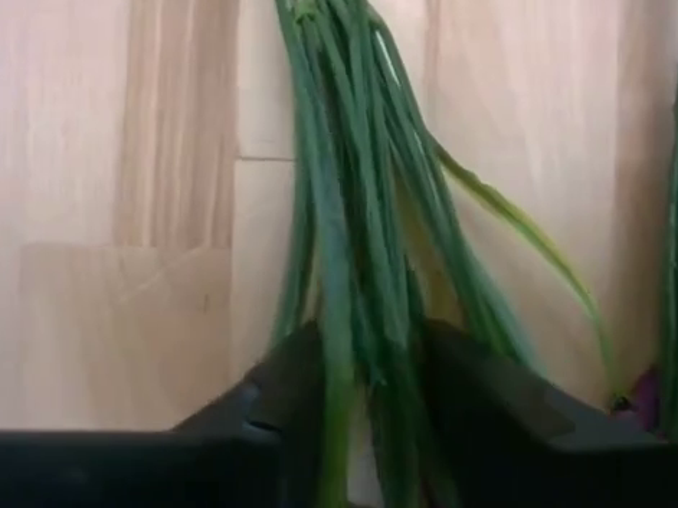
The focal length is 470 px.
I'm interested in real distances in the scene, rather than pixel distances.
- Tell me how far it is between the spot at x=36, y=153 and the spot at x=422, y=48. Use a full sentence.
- Measured point to point, the spot at x=36, y=153 and the spot at x=422, y=48 are 3.5 in apart.
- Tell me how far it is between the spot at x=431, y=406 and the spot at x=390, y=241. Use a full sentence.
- Measured point to point, the spot at x=431, y=406 and the spot at x=390, y=241 are 1.4 in apart.
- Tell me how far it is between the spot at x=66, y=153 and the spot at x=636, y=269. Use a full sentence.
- Measured point to point, the spot at x=66, y=153 and the spot at x=636, y=269 are 5.2 in apart.
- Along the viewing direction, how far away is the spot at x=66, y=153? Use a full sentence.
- Looking through the camera, the spot at x=66, y=153 is about 3.9 in away.
